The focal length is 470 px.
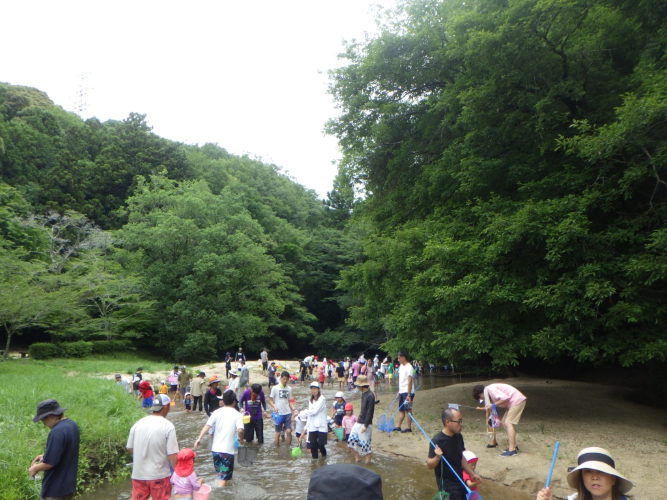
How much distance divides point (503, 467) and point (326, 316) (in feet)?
148

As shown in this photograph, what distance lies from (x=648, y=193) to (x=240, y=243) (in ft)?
102

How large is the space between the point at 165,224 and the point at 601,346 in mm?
32527

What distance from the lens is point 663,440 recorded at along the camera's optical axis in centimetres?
929

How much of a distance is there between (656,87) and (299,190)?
65.8 m

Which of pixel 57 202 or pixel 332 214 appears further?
pixel 332 214

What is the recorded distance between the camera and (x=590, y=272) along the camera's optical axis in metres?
9.40

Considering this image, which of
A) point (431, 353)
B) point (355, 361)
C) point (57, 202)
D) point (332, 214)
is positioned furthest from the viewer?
point (332, 214)

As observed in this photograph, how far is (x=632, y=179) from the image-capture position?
32.0ft

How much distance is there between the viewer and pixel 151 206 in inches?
1612

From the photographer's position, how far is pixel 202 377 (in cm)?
1526

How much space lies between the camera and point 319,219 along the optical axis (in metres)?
63.3

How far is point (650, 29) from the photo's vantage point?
10789 mm

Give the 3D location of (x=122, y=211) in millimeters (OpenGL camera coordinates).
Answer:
(-18608, 3422, -41250)

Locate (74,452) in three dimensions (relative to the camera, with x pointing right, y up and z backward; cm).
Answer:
(-262, -205, -473)

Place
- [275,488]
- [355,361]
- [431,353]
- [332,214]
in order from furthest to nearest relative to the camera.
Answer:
[332,214]
[355,361]
[431,353]
[275,488]

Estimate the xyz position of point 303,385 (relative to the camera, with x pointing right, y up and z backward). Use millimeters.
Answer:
(-1660, -7476, -25766)

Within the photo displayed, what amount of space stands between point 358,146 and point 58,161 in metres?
36.4

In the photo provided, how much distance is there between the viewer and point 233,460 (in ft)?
22.5

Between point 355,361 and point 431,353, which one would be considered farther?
point 355,361

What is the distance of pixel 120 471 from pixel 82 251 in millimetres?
31317

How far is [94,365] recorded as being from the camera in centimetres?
2408

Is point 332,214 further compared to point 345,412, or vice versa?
point 332,214
